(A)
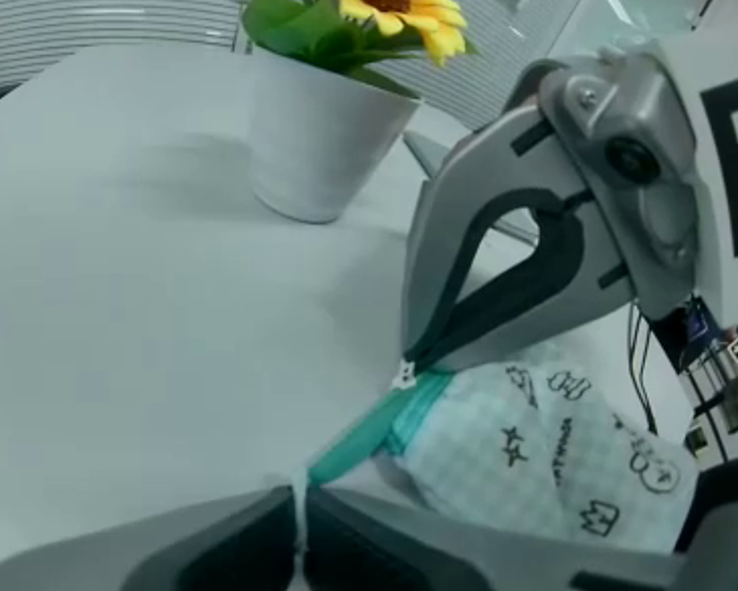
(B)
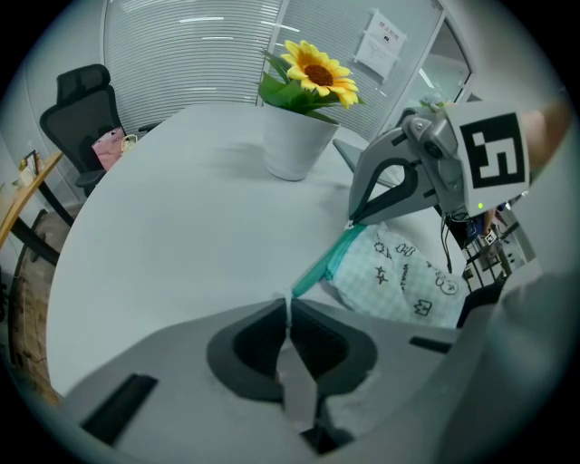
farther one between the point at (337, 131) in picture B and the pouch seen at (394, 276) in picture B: point at (337, 131) in picture B
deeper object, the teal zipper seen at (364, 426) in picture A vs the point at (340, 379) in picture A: point at (340, 379) in picture A
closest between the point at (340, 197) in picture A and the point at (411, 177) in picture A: point at (340, 197) in picture A
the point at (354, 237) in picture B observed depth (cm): 13.9
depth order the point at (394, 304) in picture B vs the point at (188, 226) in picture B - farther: point at (188, 226) in picture B
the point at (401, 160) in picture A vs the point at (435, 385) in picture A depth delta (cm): 25.4
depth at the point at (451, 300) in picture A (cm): 13.2
